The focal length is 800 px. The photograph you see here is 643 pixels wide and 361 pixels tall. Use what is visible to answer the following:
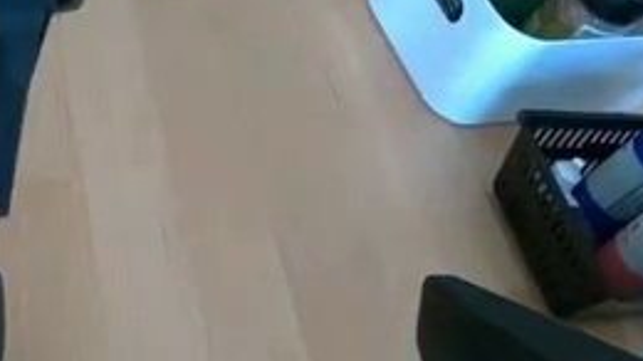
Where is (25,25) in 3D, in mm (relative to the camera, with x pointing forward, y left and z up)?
(213, 82, 43)

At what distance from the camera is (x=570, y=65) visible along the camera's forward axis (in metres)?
0.49

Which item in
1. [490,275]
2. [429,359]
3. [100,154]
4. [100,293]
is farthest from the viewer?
[490,275]

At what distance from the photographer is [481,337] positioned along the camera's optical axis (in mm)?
96

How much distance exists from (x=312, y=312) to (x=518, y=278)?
12.9 cm

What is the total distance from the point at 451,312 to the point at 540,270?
373 mm

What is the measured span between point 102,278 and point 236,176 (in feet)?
0.32

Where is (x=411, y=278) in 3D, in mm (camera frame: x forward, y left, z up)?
(435, -44, -50)

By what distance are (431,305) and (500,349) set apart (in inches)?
0.73

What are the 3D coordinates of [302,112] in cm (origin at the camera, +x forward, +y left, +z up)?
(47.2, 1.3, 3.9)

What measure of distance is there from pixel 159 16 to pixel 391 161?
0.16 metres

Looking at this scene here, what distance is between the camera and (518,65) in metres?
0.47

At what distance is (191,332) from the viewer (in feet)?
1.19

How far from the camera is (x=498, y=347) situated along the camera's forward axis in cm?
9.3

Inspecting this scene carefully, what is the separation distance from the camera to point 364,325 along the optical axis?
0.41 metres

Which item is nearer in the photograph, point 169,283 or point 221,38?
point 169,283

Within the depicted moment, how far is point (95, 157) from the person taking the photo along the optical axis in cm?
39.4

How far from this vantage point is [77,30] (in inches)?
17.20

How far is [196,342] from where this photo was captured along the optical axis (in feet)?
1.18

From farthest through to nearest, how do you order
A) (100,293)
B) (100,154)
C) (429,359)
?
1. (100,154)
2. (100,293)
3. (429,359)

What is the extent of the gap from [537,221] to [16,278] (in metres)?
0.28

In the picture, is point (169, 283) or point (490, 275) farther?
point (490, 275)
